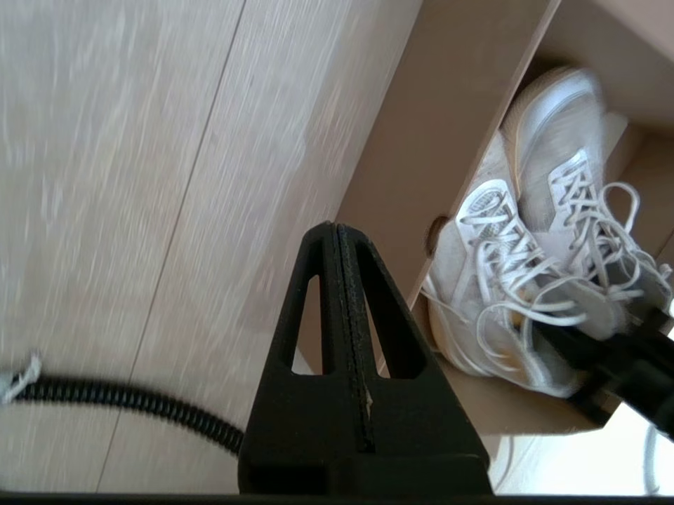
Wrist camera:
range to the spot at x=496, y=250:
38.2 centimeters
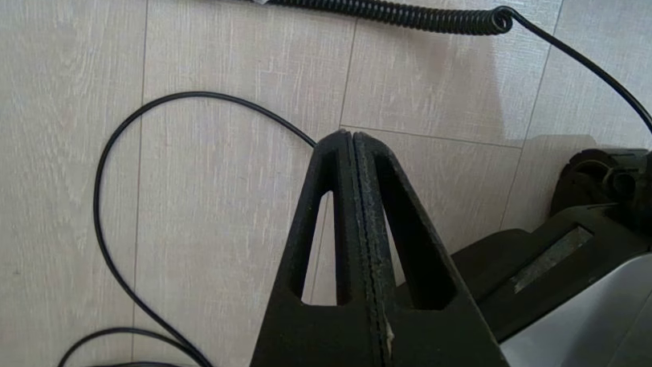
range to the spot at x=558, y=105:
56.5 centimeters
